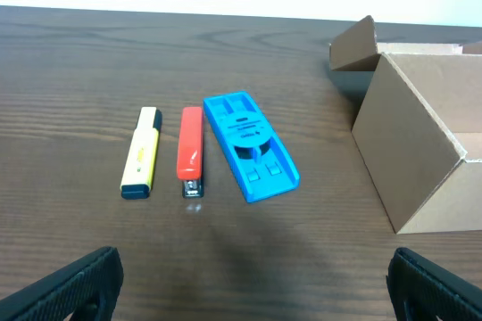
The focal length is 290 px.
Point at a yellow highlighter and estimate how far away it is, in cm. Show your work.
Pixel: (135, 186)
Opposite edges: (129, 151), (156, 155)
Size in the image = √((156 − 129)² + (155 − 151)²) = 27 px
Real size ≈ 2.6 cm
Depth = focal length × real size / size in the image = 290 × 2.6 / 27 = 27.9 cm
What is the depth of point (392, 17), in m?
0.582
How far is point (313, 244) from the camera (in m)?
0.242
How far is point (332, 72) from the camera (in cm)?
43.1
